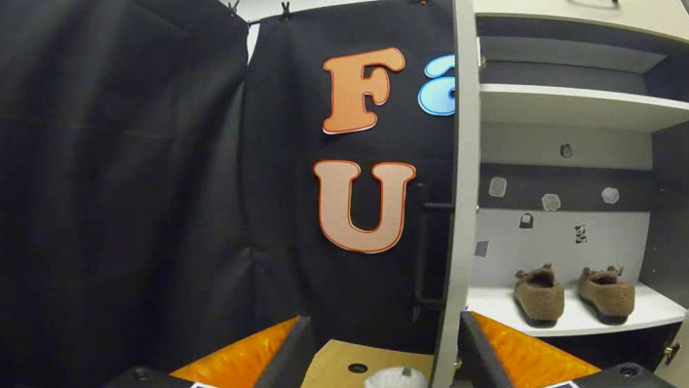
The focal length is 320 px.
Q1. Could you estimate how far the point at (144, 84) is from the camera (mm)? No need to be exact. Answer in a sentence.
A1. It's roughly 744 millimetres from the lens.

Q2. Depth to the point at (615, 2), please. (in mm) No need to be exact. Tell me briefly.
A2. Looks like 298 millimetres.

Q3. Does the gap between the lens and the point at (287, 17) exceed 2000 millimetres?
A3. No.

